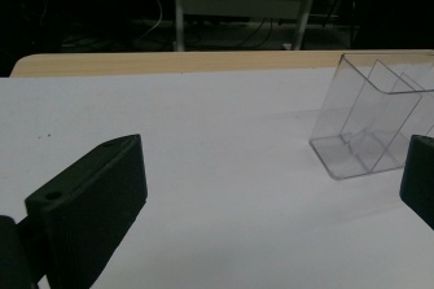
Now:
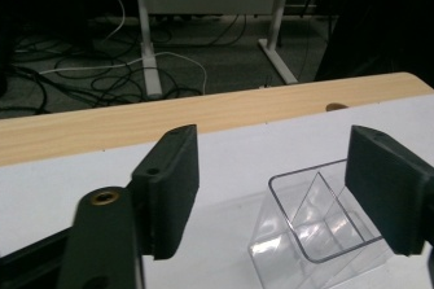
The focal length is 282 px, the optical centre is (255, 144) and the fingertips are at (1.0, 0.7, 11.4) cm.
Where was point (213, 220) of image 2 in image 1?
[272, 124]
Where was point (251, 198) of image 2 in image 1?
[308, 113]
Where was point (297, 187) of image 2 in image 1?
[365, 62]
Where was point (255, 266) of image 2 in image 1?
[317, 152]
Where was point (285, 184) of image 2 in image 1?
[356, 59]
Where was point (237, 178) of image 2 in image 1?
[294, 99]
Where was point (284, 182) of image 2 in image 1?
[355, 57]
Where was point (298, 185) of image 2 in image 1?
[366, 62]
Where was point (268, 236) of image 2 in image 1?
[326, 136]
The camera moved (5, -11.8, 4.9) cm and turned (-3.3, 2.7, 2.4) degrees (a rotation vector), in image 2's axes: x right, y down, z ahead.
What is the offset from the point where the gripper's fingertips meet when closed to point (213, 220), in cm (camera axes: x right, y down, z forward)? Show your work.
Same point in image 1: (272, 124)
Lens distortion: small
Corrected for the turn = (272, 124) rotated by (3.3, -2.7, -2.4) degrees = (258, 107)
Shift in y = 107 - 220 = -113 px
Pixels from centre = 107 - 144 = -37 px
Depth = (focal length * move down - pixels from centre * move ahead) / shift = (282 * (-11.8) - (-37) * 4.9) / (-113) = (-3327.6 - (-181.3)) / (-113) = -3146.3 / (-113) = 27.8 cm
Right of the camera = (x - centre x) * depth / focal length = (213 - 255) * 27.8 / 282 = -4.1 cm
Down from the camera = (y - centre y) * depth / focal length = (220 - 144) * 27.8 / 282 = 7.5 cm
From the fingertips = (right, down, depth) - fingertips = (-4.1, 7.5, 27.8) - (1.0, 0.7, 11.4) = (-5.1, 6.8, 16.4) cm
Between the fingers? no
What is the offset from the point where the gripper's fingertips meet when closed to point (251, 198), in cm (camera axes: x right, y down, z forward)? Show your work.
Same point in image 1: (308, 113)
Lens distortion: small
Corrected for the turn = (308, 113) rotated by (3.3, -2.7, -2.4) degrees = (293, 95)
Shift in y = 95 - 198 = -103 px
Pixels from centre = 95 - 144 = -49 px
Depth = (focal length * move down - pixels from centre * move ahead) / shift = (282 * (-11.8) - (-49) * 4.9) / (-103) = (-3327.6 - (-240.1)) / (-103) = -3087.5 / (-103) = 30.0 cm
Right of the camera = (x - centre x) * depth / focal length = (251 - 255) * 30.0 / 282 = -0.4 cm
Down from the camera = (y - centre y) * depth / focal length = (198 - 144) * 30.0 / 282 = 5.7 cm
From the fingertips = (right, down, depth) - fingertips = (-0.4, 5.7, 30.0) - (1.0, 0.7, 11.4) = (-1.4, 5.0, 18.6) cm
Between the fingers? no
